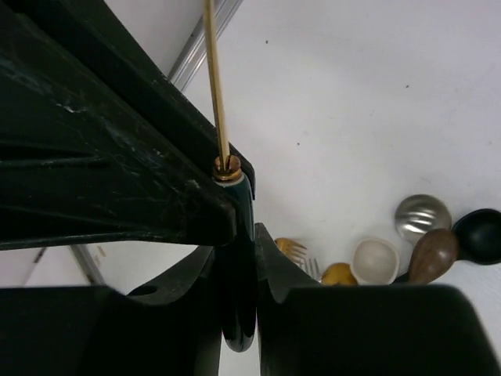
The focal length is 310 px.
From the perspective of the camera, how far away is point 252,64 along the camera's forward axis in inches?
18.31

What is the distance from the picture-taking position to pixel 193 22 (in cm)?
63.1

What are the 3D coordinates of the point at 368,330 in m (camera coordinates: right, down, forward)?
(0.012, 0.014, 0.031)

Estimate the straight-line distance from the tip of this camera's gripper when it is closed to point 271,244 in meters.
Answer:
0.04

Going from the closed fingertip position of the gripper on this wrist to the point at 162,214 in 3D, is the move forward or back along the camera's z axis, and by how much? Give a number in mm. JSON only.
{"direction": "back", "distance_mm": 69}

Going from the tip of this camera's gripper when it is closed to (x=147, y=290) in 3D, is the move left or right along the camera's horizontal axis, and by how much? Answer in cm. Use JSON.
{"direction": "left", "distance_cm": 1.9}

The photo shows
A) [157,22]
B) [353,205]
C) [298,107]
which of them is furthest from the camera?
[157,22]

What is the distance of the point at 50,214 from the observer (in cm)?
8.3

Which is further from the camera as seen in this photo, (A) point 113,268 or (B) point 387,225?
(A) point 113,268

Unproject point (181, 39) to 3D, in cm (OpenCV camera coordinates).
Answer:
(-14.4, -31.0, 63.3)

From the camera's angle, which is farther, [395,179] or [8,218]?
[395,179]

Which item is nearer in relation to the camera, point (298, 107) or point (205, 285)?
point (205, 285)

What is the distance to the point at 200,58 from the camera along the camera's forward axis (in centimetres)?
55.2

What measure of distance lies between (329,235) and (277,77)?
0.762 ft

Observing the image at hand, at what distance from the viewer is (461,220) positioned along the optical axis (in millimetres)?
270

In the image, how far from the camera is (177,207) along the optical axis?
0.259 feet

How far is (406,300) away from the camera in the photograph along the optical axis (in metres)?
0.03

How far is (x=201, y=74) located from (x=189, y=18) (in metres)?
0.19

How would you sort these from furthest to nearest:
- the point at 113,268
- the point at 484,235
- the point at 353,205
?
the point at 113,268 → the point at 353,205 → the point at 484,235

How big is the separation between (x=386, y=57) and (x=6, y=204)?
391 mm

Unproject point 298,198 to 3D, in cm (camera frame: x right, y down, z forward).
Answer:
(5.7, 0.9, 38.0)

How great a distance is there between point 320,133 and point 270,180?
87 mm

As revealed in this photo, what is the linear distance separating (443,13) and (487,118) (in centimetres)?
13.3

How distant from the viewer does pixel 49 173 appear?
0.08m

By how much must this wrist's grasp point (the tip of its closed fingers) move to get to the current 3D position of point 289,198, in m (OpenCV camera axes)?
(0.052, -0.008, 0.237)

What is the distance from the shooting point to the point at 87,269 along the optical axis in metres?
0.57

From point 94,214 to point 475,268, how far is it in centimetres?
31.8
